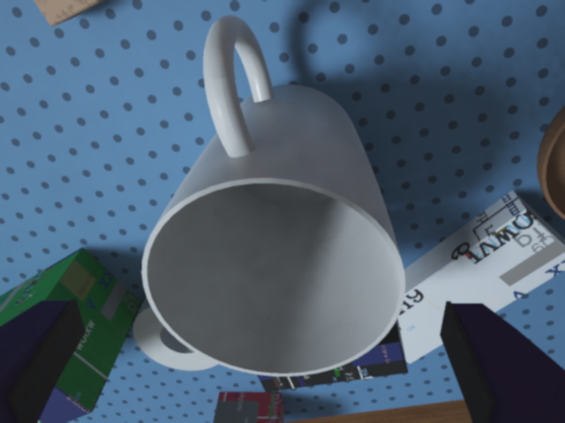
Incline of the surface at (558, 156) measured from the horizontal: 0°
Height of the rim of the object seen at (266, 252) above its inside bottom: 11 cm
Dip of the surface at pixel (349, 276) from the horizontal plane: 86°
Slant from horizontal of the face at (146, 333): 0°
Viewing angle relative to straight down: 33°
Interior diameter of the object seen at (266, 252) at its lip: 9 cm
